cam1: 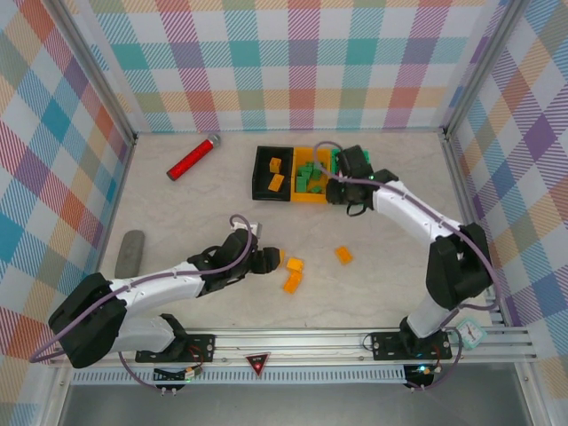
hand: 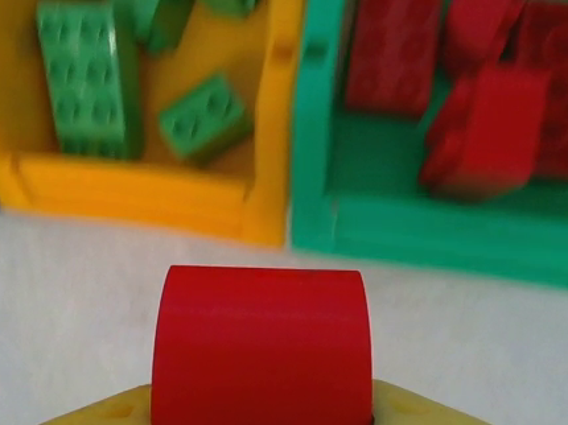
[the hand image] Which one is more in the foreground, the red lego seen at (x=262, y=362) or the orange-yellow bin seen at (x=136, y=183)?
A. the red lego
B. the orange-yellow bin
A
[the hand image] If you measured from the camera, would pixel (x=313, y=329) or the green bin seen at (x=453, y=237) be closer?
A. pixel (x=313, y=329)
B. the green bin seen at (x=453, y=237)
A
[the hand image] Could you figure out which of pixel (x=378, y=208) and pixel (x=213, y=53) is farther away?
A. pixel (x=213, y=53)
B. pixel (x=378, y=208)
A
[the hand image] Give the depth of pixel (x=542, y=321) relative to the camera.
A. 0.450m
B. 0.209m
B
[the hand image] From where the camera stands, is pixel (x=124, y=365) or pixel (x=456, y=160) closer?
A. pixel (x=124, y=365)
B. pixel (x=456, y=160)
B
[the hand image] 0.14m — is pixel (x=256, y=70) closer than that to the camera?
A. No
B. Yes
A
